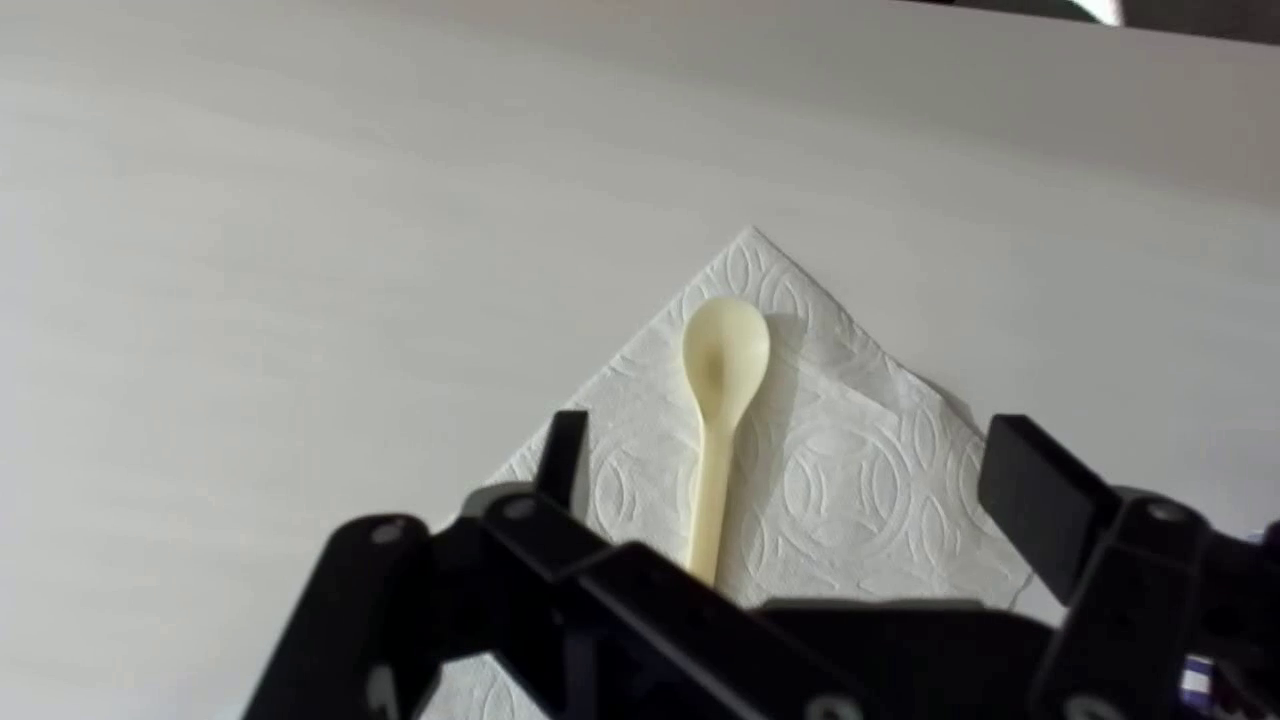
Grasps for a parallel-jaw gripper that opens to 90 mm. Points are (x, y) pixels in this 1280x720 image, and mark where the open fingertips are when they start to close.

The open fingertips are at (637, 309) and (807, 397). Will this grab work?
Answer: Yes

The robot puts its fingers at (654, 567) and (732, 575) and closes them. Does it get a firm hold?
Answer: No

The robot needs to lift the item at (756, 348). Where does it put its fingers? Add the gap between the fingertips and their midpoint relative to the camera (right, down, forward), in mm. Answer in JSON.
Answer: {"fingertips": [[674, 437], [747, 451]], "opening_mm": 30, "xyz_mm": [26, 32, 285]}

